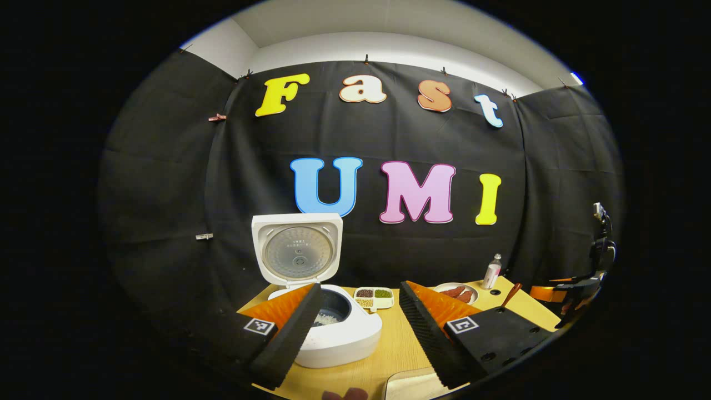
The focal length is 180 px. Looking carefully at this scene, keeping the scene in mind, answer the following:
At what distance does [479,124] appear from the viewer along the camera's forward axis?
70.4 centimetres

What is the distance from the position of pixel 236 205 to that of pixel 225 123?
0.572 meters

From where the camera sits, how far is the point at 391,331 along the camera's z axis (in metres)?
0.412

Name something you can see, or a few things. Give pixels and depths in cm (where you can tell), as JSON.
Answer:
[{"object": "light wooden table", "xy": [400, 344]}, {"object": "dark inner pot", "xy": [330, 314], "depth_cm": 45.6}, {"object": "white rice cooker", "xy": [339, 334], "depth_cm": 25.8}]

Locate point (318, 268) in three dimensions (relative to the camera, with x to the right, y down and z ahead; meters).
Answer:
(-0.118, 0.227, 0.504)

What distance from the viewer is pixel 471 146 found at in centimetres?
71.2

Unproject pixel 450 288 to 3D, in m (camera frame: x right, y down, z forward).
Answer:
(0.424, 0.437, 0.631)

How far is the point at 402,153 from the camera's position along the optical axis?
75.2 cm

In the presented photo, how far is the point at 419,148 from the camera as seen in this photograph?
0.742 metres

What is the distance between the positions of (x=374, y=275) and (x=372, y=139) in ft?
2.345

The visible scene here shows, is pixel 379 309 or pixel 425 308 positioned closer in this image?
pixel 425 308

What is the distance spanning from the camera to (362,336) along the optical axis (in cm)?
25.2

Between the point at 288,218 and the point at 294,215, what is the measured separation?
20 millimetres

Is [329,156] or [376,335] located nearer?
[376,335]

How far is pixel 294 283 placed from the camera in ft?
1.525

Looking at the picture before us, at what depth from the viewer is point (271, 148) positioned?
0.773 meters

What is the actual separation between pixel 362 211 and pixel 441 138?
54.7 centimetres
